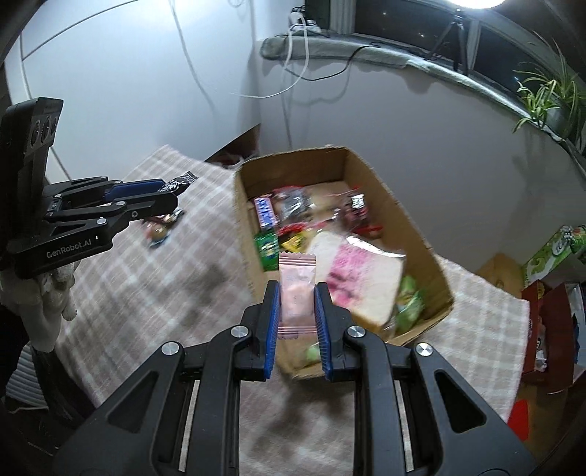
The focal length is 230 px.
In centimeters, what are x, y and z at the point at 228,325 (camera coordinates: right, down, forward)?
(-6.9, 10.0, 21.7)

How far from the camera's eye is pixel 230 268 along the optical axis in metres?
0.26

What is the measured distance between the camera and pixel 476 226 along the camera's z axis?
53.4 centimetres

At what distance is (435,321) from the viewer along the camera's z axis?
6.03 inches

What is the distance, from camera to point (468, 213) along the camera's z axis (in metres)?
0.53

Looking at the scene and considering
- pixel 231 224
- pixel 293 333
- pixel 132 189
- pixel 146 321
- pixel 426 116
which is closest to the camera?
pixel 293 333

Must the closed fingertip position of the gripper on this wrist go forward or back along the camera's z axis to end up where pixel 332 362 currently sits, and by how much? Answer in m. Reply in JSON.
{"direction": "back", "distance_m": 0.063}

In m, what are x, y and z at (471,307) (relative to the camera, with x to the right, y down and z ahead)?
(0.228, 0.098, 0.211)

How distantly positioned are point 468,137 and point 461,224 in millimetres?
286

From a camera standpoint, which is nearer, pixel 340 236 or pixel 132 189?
pixel 132 189

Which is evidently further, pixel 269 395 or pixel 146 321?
pixel 146 321

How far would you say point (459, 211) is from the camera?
1.791 feet

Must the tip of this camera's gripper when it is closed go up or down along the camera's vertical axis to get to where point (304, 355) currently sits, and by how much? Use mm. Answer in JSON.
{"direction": "down", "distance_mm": 82}

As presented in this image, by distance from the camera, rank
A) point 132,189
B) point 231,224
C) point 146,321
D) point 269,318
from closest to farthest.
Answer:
point 269,318 < point 132,189 < point 146,321 < point 231,224

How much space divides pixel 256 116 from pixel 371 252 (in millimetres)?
695

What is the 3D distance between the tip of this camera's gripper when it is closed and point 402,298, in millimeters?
126

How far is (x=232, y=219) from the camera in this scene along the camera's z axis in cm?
30.6

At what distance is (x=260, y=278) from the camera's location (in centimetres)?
21.2

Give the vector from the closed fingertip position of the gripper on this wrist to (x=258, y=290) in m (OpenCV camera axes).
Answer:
(-0.031, 0.014, 0.055)

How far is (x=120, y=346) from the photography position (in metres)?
0.18

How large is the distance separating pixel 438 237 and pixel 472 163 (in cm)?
29.6

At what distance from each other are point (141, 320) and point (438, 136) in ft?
2.28

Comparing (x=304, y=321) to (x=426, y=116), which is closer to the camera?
(x=304, y=321)

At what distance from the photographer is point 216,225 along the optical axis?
29.9 cm

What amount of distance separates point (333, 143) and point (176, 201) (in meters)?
0.59

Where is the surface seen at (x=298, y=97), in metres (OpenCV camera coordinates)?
(0.013, -0.408, 0.604)
